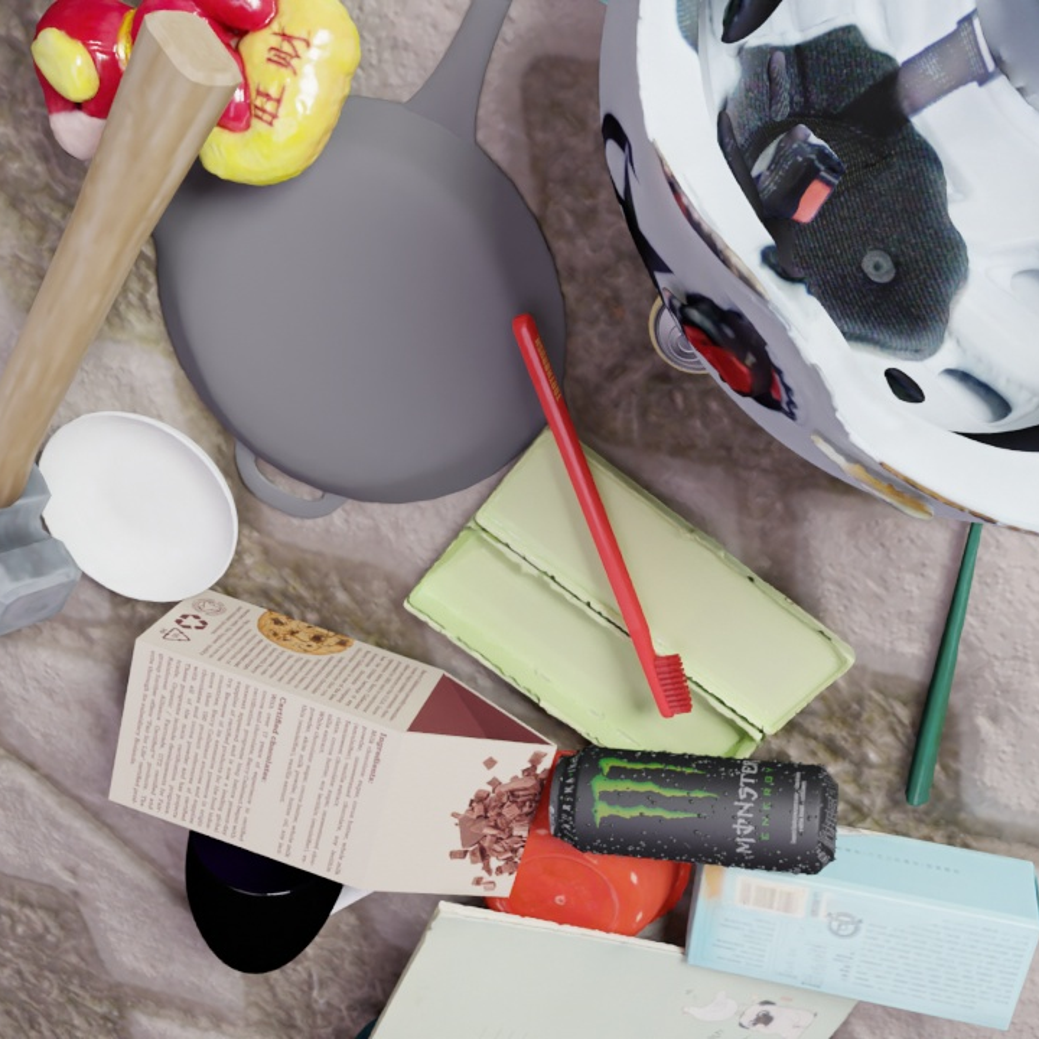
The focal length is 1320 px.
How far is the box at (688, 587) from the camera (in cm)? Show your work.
Endpoints: (475, 513), (774, 735)
True span ≈ 18.2 cm
Apparent span = √((774 - 475)² + (735 - 513)²) = 372 px
Depth = focal length × true span / apparent span = 1320 × 18.2 / 372 = 64.6 cm
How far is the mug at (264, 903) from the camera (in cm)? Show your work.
Endpoints: (190, 834), (366, 895)
True span ≈ 10.4 cm
Apparent span = √((366 - 190)² + (895 - 834)²) = 186 px
Depth = focal length × true span / apparent span = 1320 × 10.4 / 186 = 73.8 cm
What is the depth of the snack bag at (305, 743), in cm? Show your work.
Endpoints: (127, 684), (531, 825)
True span ≈ 21.9 cm
Apparent span = √((531 - 127)² + (825 - 684)²) = 428 px
Depth = focal length × true span / apparent span = 1320 × 21.9 / 428 = 67.5 cm
